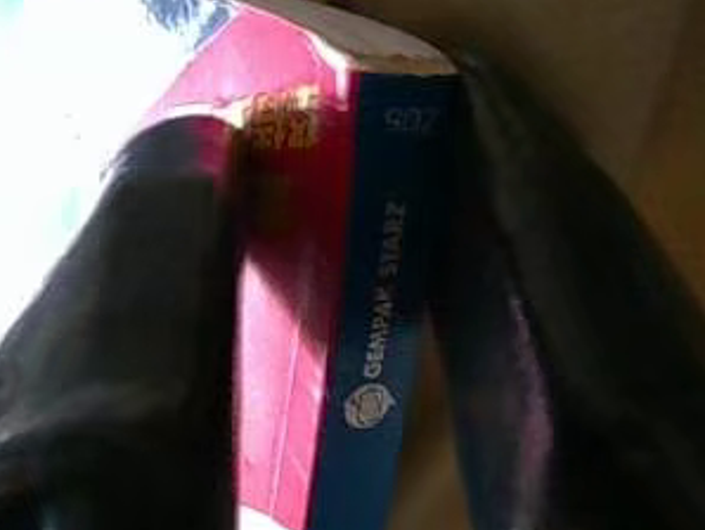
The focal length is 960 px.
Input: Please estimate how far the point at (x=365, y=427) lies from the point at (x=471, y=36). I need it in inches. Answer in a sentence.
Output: They're about 1.6 inches apart.
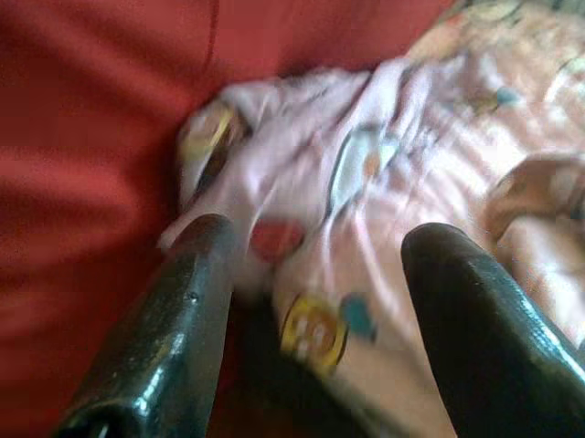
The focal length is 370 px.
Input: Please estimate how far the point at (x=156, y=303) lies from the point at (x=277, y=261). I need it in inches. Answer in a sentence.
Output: They're about 13.0 inches apart.
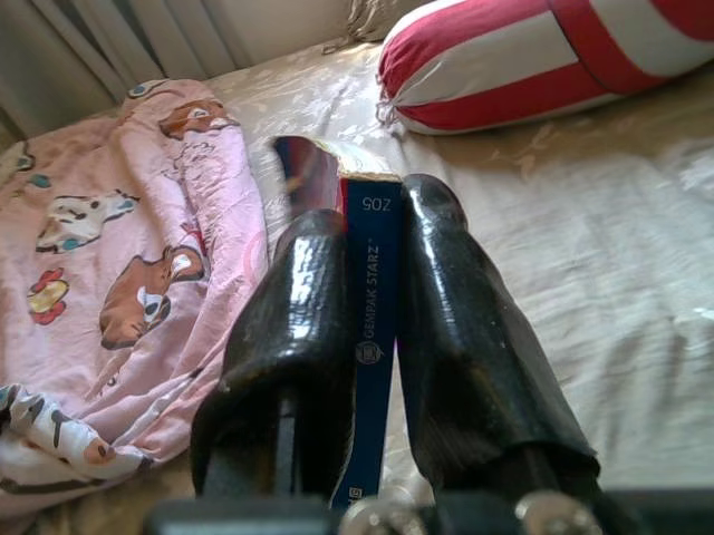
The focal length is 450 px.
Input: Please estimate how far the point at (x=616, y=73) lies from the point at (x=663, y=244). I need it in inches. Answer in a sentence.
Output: They're about 11.5 inches apart.
